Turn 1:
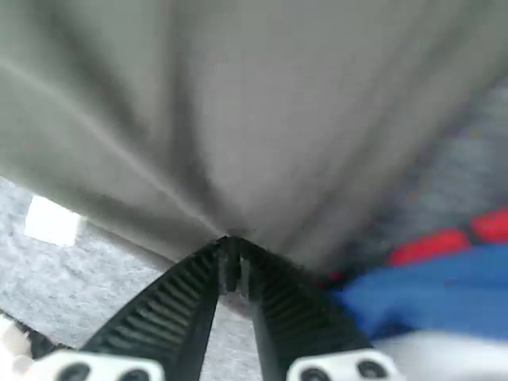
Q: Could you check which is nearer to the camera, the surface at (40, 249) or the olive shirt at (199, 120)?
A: the olive shirt at (199, 120)
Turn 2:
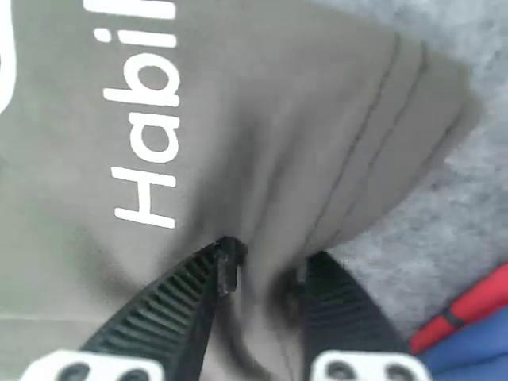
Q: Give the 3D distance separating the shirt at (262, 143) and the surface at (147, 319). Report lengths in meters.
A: 0.061 m
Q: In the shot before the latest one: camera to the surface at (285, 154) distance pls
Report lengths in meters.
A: 0.106 m
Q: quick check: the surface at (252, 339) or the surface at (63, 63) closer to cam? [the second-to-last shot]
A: the surface at (63, 63)
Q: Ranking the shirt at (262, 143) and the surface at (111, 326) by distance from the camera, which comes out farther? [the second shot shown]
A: the shirt at (262, 143)
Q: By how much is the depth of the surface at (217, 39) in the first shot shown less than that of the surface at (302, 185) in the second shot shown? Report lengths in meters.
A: 0.027 m
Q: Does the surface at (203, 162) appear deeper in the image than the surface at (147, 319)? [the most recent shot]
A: yes
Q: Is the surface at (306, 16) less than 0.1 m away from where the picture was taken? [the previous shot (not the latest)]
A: yes
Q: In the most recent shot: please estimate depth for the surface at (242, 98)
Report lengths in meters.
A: 0.110 m
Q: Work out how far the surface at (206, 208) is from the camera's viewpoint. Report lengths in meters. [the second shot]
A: 0.131 m
